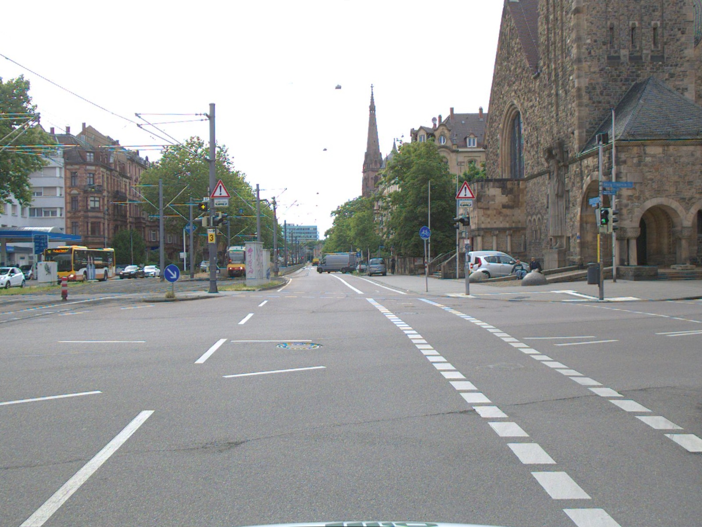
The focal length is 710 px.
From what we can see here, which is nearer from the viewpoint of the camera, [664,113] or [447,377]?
[447,377]

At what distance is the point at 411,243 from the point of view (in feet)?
215

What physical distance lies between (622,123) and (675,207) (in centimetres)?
513

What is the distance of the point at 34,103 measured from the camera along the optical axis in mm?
58718

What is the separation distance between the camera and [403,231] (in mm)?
66594

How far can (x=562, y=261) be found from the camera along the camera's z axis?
43.8m

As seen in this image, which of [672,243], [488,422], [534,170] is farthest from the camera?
[534,170]

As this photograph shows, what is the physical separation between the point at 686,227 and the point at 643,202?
252cm

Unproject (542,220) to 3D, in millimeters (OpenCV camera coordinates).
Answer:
(13007, -2780, 48259)

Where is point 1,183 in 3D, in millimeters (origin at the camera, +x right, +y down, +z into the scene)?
(-27433, -5969, 55305)

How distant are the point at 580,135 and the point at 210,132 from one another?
2292 centimetres

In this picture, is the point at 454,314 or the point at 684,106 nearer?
the point at 454,314

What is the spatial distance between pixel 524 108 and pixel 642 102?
1390 cm

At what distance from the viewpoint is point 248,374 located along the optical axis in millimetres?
8962

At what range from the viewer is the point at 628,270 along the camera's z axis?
3525 centimetres

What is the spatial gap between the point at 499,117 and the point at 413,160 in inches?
533

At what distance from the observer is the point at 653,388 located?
26.4 ft

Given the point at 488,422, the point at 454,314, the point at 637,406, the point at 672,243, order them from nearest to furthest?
the point at 488,422, the point at 637,406, the point at 454,314, the point at 672,243

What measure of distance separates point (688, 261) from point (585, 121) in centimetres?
990

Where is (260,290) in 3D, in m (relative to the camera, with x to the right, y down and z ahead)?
(-4.10, 1.16, 32.20)

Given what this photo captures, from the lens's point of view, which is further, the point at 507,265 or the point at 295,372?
the point at 507,265

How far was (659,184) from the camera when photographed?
3634 centimetres

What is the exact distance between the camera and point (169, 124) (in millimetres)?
30245
